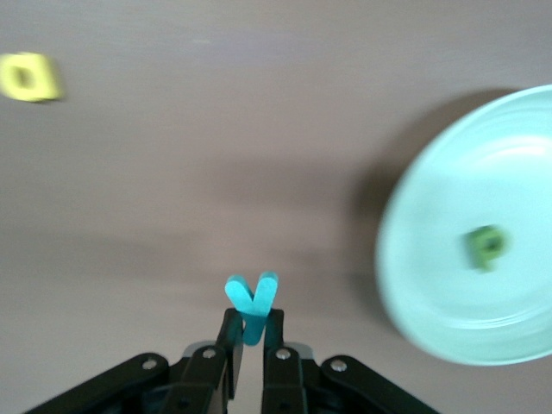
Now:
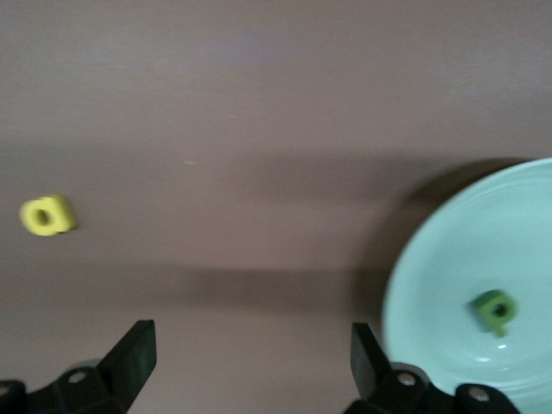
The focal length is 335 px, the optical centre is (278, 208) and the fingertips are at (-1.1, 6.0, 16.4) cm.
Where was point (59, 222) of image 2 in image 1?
[42, 86]
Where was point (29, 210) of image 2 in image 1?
[7, 65]
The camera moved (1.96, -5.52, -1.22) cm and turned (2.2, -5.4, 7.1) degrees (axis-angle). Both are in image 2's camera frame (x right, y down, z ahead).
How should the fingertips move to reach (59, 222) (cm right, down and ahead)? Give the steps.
Match in image 1: (42, 86)
Lens distortion: small
With the camera's turn undone = (42, 86) rotated by (-2.2, 5.4, -7.1) degrees = (77, 133)
Disparity in y = 133 - 222 = -89 px
Pixels from centre = 133 - 208 = -75 px
Depth = (focal length * move down - pixels from centre * move ahead) / disparity = (335 * (-5.52) - (-75) * (-1.22)) / (-89) = (-1849.2 - 91.5) / (-89) = -1940.7 / (-89) = 21.8 cm
Right of the camera = (x - centre x) * depth / focal length = (59 - 278) * 21.8 / 335 = -14.3 cm
Down from the camera = (y - centre y) * depth / focal length = (222 - 208) * 21.8 / 335 = 0.9 cm
From the fingertips = (right, down, depth) - fingertips = (-14.3, 0.9, 21.8) - (-1.1, 6.0, 16.4) = (-13.2, -5.1, 5.4) cm
Between the fingers? no
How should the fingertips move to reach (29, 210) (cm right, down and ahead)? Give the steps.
Match in image 1: (7, 65)
Lens distortion: small
With the camera's turn undone = (7, 65) rotated by (-2.2, 5.4, -7.1) degrees = (45, 119)
Disparity in y = 119 - 210 = -91 px
Pixels from centre = 119 - 208 = -89 px
Depth = (focal length * move down - pixels from centre * move ahead) / disparity = (335 * (-5.52) - (-89) * (-1.22)) / (-91) = (-1849.2 - 108.58) / (-91) = -1957.78 / (-91) = 21.5 cm
Right of the camera: about -16.2 cm
Down from the camera: about 0.1 cm
From the fingertips = (right, down, depth) - fingertips = (-16.2, 0.1, 21.5) - (-1.1, 6.0, 16.4) = (-15.1, -5.9, 5.1) cm
Between the fingers? no
